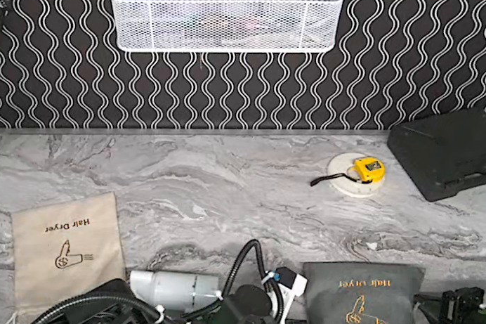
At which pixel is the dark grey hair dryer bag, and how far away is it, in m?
(362, 312), 0.881 m
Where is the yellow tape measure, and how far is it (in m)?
(371, 169), 1.125 m
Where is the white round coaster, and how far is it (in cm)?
(343, 163), 116.8 cm
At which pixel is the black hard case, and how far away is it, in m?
(444, 159), 1.118 m
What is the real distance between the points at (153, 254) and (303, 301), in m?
0.299
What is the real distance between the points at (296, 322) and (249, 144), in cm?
52.8
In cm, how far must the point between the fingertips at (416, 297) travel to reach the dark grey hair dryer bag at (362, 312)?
11.0
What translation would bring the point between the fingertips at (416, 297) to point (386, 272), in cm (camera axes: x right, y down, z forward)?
-4.4, -4.1, 2.2
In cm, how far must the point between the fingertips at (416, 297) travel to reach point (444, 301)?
9.1
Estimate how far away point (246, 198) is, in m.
1.114
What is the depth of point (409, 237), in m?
1.052
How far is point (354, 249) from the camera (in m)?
1.034
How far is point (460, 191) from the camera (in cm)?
109.9
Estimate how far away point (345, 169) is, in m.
1.151
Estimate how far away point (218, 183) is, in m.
1.134
